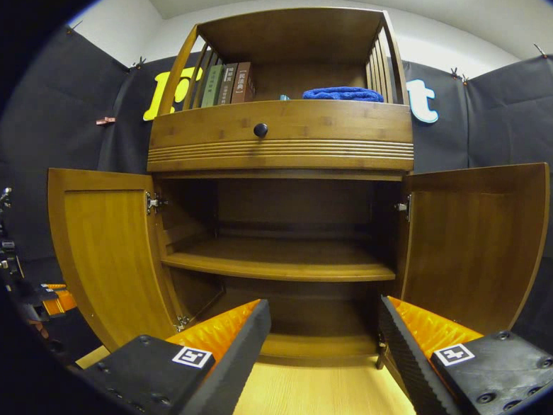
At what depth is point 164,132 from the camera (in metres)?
0.421

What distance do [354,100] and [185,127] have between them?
33.9 cm

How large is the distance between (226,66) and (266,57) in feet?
0.593

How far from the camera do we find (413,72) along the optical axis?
87.9 cm

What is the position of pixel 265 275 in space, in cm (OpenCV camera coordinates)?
(-2.5, 15.4, 43.9)

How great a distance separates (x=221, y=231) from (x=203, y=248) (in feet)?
0.719

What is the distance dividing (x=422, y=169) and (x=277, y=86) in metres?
0.777

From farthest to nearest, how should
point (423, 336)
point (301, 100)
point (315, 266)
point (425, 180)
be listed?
point (315, 266) → point (301, 100) → point (425, 180) → point (423, 336)

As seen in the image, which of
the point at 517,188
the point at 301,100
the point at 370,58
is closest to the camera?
the point at 517,188

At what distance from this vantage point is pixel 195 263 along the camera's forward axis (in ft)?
1.596

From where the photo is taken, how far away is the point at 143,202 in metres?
0.421

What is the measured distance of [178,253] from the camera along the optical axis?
53.5 cm

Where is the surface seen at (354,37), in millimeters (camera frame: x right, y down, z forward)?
(215, -634, 508)

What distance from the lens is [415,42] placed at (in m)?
0.853

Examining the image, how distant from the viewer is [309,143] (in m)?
0.376

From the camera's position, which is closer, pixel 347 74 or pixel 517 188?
pixel 517 188

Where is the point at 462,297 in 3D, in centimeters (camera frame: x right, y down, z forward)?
(22.1, 13.4, 19.0)

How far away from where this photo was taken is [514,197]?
0.393 ft

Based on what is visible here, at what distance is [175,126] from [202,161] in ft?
0.390

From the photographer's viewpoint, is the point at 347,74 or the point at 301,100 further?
the point at 347,74

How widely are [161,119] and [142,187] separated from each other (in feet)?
0.557

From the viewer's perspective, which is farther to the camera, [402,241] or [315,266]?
[315,266]

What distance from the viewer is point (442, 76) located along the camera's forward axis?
2.803ft
